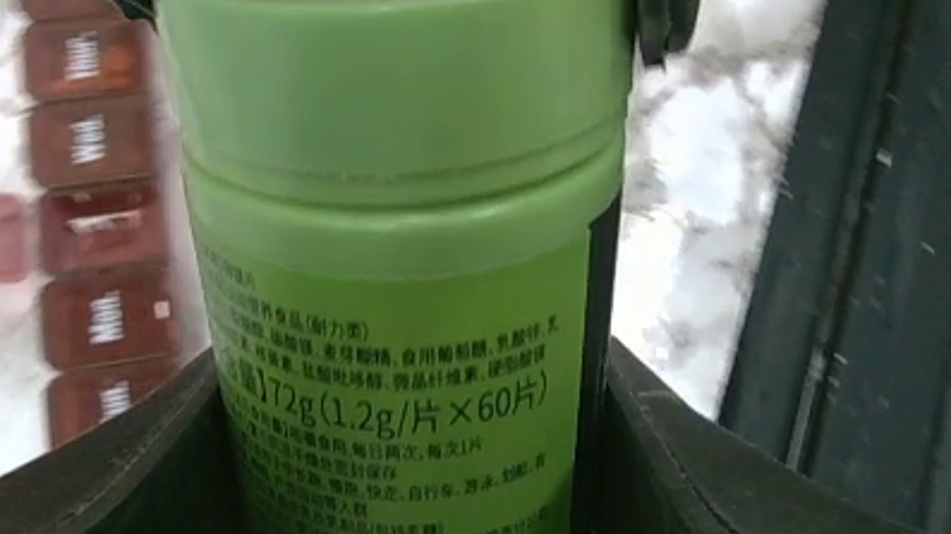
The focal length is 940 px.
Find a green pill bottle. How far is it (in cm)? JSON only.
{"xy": [398, 257], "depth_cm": 8.6}
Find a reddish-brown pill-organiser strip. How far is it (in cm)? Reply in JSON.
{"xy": [94, 137], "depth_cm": 29.2}
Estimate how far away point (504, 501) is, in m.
0.106
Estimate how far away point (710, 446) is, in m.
0.099
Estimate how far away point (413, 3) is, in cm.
7.6
